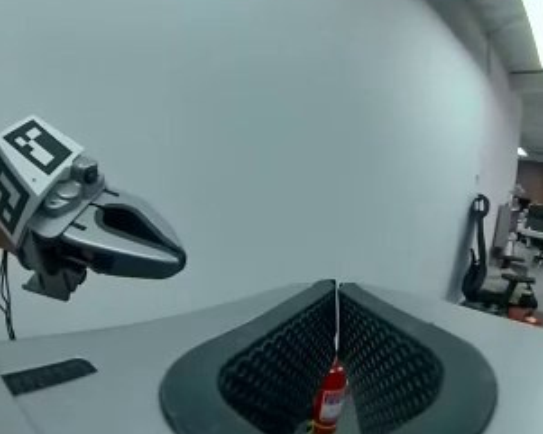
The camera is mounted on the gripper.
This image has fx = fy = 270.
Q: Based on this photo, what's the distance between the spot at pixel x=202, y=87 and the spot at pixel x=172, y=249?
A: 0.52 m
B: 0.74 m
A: A: 0.52 m
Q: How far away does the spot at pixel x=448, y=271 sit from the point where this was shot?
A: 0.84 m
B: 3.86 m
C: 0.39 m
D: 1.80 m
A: D: 1.80 m
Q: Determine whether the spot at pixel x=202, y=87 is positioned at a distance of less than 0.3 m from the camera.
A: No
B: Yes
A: A: No
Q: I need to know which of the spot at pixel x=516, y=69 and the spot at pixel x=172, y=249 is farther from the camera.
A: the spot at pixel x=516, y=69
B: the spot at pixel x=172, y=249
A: A: the spot at pixel x=516, y=69
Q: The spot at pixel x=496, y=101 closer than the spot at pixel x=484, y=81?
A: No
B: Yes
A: A: No
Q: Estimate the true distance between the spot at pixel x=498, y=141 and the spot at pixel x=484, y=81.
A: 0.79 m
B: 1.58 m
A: A: 0.79 m
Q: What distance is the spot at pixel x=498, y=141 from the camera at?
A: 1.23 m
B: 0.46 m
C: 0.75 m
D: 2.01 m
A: D: 2.01 m
